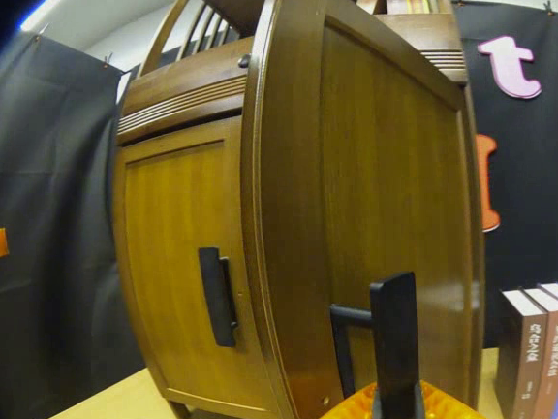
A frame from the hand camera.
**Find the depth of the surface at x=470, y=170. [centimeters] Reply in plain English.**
The surface at x=470, y=170 sits 31.6 cm from the camera.

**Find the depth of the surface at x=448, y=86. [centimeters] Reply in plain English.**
The surface at x=448, y=86 sits 29.7 cm from the camera.

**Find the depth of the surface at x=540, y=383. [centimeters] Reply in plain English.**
The surface at x=540, y=383 sits 27.8 cm from the camera.

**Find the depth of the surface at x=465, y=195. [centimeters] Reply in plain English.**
The surface at x=465, y=195 sits 31.5 cm from the camera.

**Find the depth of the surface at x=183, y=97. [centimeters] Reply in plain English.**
The surface at x=183, y=97 sits 47.7 cm from the camera.

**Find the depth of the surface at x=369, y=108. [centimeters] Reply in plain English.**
The surface at x=369, y=108 sits 20.7 cm from the camera.

